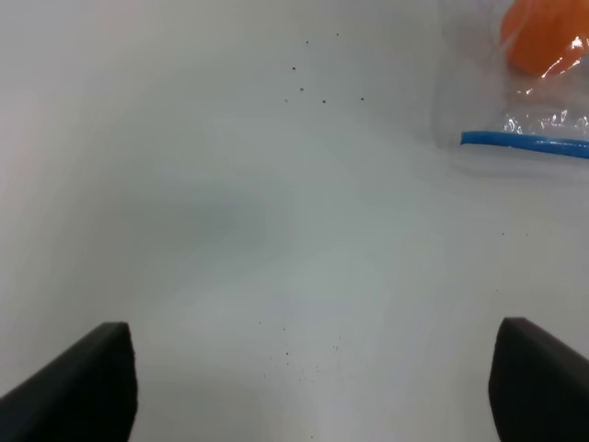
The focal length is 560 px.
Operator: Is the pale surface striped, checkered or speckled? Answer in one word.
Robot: Speckled
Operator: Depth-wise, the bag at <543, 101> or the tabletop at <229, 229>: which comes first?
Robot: the tabletop
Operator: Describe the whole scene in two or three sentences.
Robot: A mostly empty, pale grey surface fills the view, with a few small dark specks scattered on it. In the top right corner, partly out of frame, is something round and orange in clear plastic with a blue strip along its edge. Two dark gripper fingers show at the bottom left and bottom right corners.
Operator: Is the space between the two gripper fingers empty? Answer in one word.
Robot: Yes
